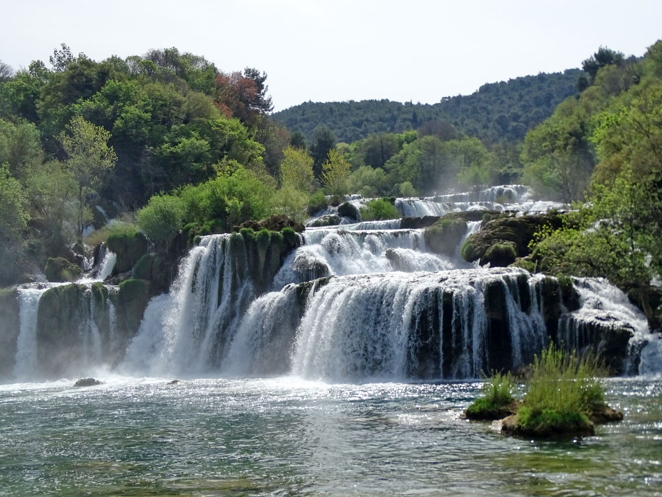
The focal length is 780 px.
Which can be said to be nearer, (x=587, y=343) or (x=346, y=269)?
(x=587, y=343)

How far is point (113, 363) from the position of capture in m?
39.7

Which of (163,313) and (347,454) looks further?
(163,313)

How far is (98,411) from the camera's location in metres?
25.2

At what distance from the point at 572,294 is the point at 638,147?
22.5 ft

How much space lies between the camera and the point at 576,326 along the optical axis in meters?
28.5

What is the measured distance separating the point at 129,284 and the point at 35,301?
4.73 meters

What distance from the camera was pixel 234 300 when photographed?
130 ft

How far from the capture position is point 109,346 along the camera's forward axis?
40344mm

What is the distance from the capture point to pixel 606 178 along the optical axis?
3781 cm

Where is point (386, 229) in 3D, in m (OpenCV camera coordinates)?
(3.20, -1.07, 44.94)

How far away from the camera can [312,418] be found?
21.6m

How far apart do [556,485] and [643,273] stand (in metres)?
12.1

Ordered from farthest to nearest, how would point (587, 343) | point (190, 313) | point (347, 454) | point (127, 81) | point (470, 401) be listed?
point (127, 81) → point (190, 313) → point (587, 343) → point (470, 401) → point (347, 454)

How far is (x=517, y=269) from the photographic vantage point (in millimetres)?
30953

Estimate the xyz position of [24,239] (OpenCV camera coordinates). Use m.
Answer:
(-19.26, -0.56, 49.34)

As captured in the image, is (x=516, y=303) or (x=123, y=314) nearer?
(x=516, y=303)

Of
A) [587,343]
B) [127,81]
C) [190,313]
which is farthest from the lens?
[127,81]

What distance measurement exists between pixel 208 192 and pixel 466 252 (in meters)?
18.9

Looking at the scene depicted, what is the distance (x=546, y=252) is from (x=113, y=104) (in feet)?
158

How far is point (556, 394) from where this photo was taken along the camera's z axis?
17297 millimetres

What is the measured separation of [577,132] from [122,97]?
125 feet

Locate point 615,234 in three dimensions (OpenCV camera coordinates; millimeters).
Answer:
(8834, -435, 24344)
